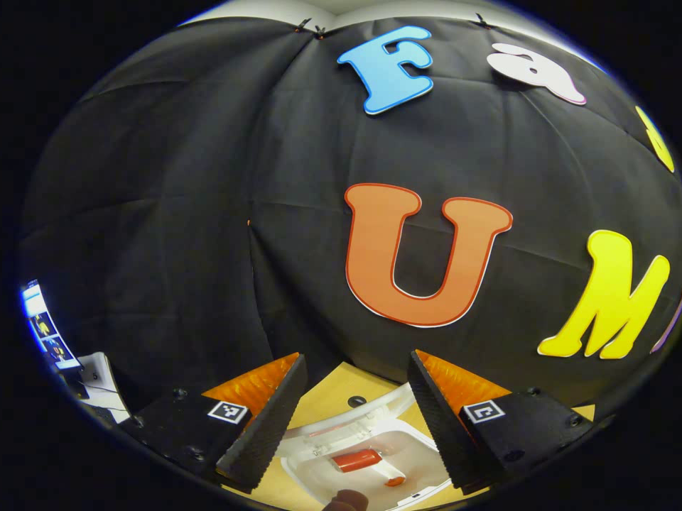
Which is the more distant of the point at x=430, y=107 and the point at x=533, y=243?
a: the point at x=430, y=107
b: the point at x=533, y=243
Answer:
a
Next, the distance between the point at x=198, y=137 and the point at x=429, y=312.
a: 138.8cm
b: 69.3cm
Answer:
b
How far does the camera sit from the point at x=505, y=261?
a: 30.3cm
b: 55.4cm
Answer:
a
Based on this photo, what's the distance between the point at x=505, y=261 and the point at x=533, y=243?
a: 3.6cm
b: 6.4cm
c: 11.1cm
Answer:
b
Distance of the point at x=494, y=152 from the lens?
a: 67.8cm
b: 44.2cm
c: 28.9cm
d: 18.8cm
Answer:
c
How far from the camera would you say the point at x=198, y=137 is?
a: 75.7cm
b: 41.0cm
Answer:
b
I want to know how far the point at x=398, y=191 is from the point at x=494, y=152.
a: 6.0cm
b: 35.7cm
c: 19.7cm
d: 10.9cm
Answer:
c
